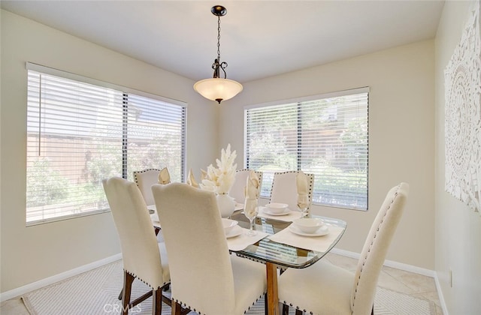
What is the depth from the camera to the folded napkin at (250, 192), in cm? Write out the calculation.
Edges: (253, 170), (249, 220)
True size across the line of sight: about 35.2 cm
Size in pixels = sqrt((253 - 249)^2 + (220 - 170)^2) = 50 px
Focal length: about 230 px
Distance from the camera = focal length * true size / size in pixels = 230 * 35.2 / 50 = 161.9 cm
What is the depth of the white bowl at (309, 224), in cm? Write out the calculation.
Edges: (291, 224), (322, 226)
True size across the line of sight: about 21.4 cm
Size in pixels = sqrt((322 - 291)^2 + (226 - 224)^2) = 31 px
Distance from the camera = focal length * true size / size in pixels = 230 * 21.4 / 31 = 158.8 cm
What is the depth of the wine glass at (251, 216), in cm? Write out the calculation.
Edges: (253, 198), (248, 235)
True size across the line of sight: about 27.1 cm
Size in pixels = sqrt((253 - 248)^2 + (235 - 198)^2) = 37 px
Distance from the camera = focal length * true size / size in pixels = 230 * 27.1 / 37 = 168.5 cm
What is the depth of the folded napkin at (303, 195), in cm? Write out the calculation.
Edges: (301, 171), (303, 214)
True size across the line of sight: about 33.4 cm
Size in pixels = sqrt((303 - 301)^2 + (214 - 171)^2) = 43 px
Distance from the camera = focal length * true size / size in pixels = 230 * 33.4 / 43 = 178.7 cm
